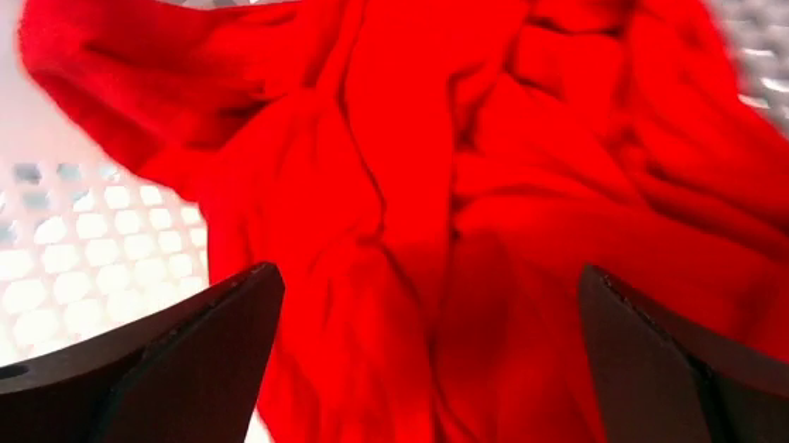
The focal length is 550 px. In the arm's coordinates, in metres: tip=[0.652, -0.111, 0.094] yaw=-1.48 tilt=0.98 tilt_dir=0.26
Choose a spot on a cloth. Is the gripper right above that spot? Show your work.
Cloth: pixel (490, 106)
Where the gripper would land: (468, 274)
Offset right in the picture ≈ 0.009 m
Offset up in the picture ≈ 0.057 m
Picture right, in the arm's axes = (cos(yaw), sin(yaw)) = (cos(-1.48), sin(-1.48)) = (0.091, -0.996)
Picture up, in the arm's axes = (-sin(yaw), cos(yaw)) = (0.996, 0.091)
Move = offset right * picture right + offset up * picture up = 0.009 * (0.091, -0.996) + 0.057 * (0.996, 0.091) = (0.058, -0.004) m
Target = tip + move = (0.652, -0.111) + (0.058, -0.004) = (0.710, -0.115) m
Length of the move = sqrt(0.058^2 + (-0.004)^2) = 0.058 m
Lined up (within 0.02 m)? 0.058 >= 0.02, so no
